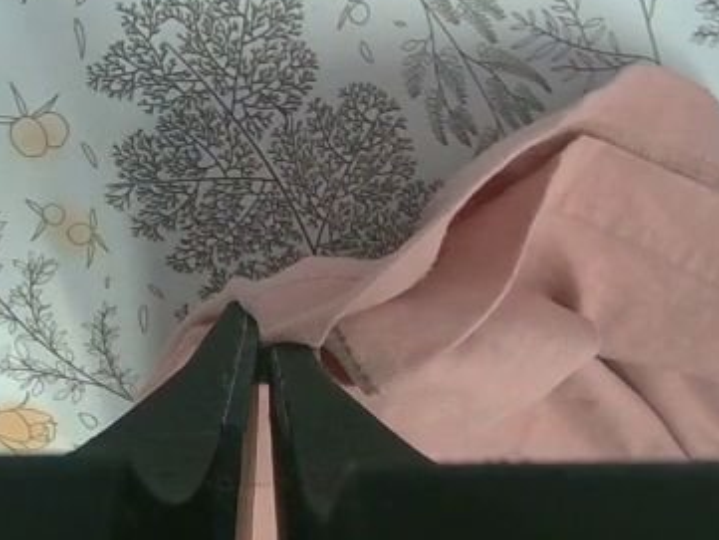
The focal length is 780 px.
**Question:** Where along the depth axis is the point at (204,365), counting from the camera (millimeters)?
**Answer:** Roughly 110mm from the viewpoint.

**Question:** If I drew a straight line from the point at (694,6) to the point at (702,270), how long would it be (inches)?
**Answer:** My estimate is 3.1in.

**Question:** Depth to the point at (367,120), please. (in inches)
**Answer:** 8.7in.

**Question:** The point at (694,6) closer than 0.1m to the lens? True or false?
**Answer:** False.

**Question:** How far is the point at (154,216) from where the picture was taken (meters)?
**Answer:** It's about 0.213m away.

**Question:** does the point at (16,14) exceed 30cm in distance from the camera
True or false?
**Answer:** False.

